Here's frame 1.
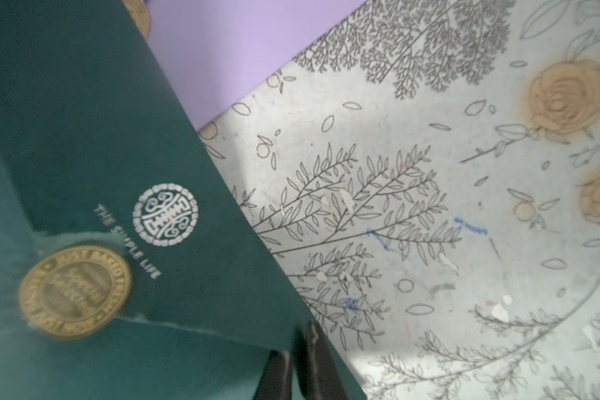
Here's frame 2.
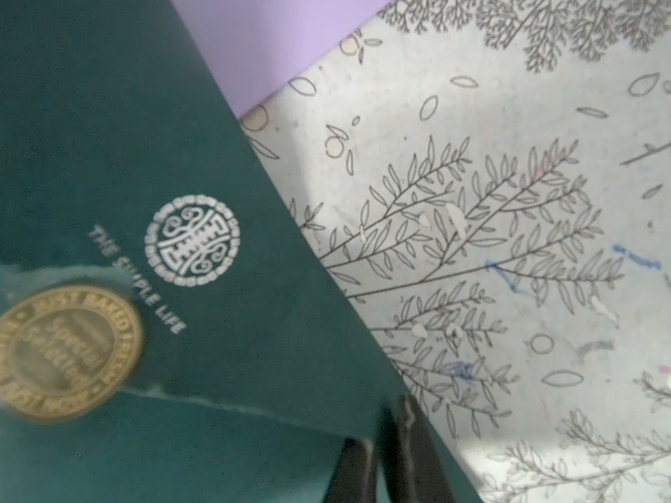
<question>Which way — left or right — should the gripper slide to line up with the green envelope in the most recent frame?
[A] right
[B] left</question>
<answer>[B] left</answer>
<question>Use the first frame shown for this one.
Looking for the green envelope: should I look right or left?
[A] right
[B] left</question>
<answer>[B] left</answer>
